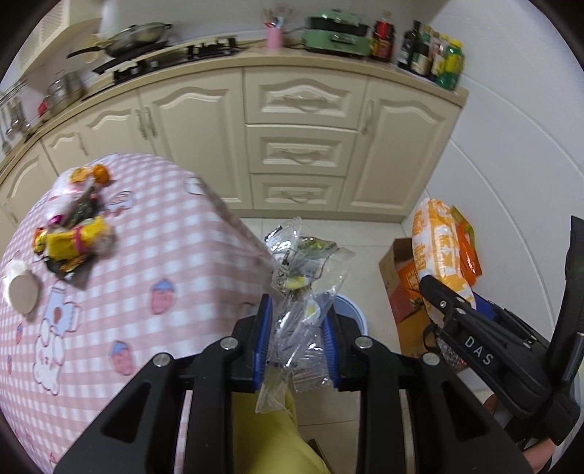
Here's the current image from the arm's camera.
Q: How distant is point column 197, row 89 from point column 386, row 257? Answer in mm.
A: ~985 millimeters.
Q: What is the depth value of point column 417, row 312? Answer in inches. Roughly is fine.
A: ~27 inches.
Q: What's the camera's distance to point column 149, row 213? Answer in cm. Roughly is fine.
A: ~21 centimeters.
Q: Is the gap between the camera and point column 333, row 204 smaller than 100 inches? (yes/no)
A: Yes.
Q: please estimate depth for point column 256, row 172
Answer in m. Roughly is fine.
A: ~0.89 meters.
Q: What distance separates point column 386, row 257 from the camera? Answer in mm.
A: ~913 millimeters.
